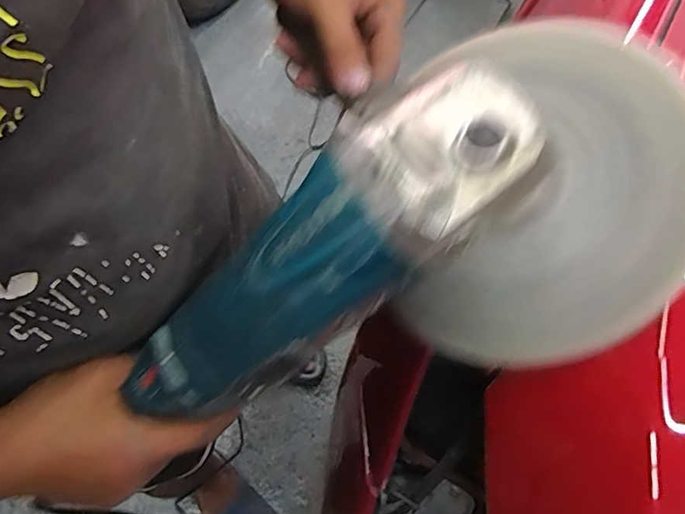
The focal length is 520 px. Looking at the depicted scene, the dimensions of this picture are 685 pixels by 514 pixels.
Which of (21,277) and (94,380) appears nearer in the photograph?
(21,277)

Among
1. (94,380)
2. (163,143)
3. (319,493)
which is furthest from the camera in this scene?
(319,493)

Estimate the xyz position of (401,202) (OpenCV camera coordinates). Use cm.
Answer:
(2.9, -2.7, 26.2)

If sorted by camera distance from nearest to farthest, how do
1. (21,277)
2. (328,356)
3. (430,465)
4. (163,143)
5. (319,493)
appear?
(21,277)
(163,143)
(430,465)
(319,493)
(328,356)

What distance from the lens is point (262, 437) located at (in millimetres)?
1187

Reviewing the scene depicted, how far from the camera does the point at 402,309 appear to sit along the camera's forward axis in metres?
0.40

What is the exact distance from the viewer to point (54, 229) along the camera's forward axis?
254 mm

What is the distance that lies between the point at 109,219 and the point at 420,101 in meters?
0.18

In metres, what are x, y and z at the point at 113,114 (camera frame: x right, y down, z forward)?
(-0.118, -0.073, 0.264)

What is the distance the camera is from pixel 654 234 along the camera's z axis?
0.32 meters

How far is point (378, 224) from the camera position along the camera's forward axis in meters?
0.27

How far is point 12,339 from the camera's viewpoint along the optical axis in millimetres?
279

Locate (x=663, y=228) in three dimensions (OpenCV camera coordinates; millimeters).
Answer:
(190, -17, 314)

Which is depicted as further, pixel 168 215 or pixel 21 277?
pixel 168 215

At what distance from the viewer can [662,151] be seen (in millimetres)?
317

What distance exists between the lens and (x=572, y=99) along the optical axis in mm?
342

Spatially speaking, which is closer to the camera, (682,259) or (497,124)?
(497,124)

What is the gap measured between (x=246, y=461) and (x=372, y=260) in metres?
1.03

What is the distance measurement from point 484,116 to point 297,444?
41.56 inches

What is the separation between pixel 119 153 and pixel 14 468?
203mm

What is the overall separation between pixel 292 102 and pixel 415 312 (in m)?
1.28

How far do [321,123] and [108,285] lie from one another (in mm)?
1251

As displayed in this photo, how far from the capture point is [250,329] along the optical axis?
305 millimetres
